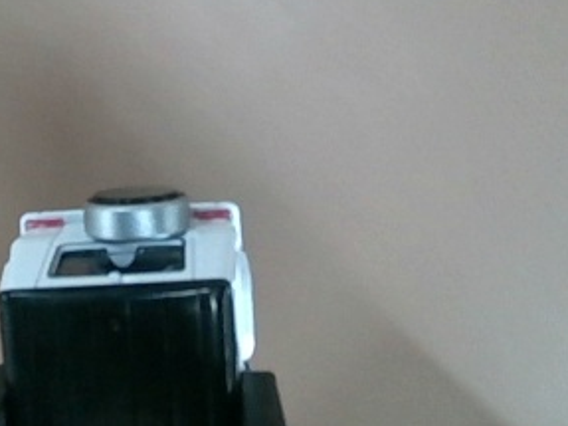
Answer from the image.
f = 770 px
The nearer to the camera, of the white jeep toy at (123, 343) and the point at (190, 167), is the white jeep toy at (123, 343).
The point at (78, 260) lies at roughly 15.2 centimetres from the camera.
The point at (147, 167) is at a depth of 37.1 centimetres.
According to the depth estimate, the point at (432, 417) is 43.9 centimetres from the camera.
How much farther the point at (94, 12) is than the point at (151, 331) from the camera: 20.5 centimetres.
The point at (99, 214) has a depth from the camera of 15.9 centimetres.
